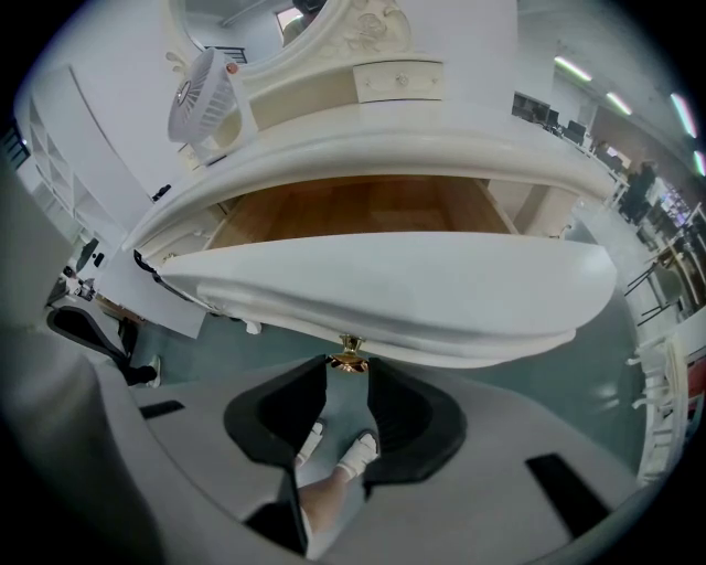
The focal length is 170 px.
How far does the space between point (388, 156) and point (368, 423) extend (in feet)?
2.685

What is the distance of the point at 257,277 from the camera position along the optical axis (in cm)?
9.4

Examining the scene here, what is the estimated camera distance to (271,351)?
0.805 m

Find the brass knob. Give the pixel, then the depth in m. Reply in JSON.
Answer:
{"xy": [349, 353], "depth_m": 0.110}

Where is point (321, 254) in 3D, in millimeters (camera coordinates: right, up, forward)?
(-16, 14, 89)

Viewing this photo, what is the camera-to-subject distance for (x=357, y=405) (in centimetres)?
60.9

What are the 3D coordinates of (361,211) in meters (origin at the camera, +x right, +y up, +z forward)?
(0.016, 0.105, 0.245)

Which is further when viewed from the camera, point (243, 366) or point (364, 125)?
point (243, 366)

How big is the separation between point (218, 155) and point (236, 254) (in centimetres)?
22.3

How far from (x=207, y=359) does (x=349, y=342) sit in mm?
1286

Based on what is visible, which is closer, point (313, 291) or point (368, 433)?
point (313, 291)

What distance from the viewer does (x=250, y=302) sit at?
0.105m

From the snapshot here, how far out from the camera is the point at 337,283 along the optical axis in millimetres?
84

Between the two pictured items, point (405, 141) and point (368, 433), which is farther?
point (368, 433)

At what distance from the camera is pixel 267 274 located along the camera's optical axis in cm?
9.3

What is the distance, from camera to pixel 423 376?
0.225 feet

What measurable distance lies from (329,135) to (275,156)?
44 millimetres

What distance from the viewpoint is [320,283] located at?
85mm
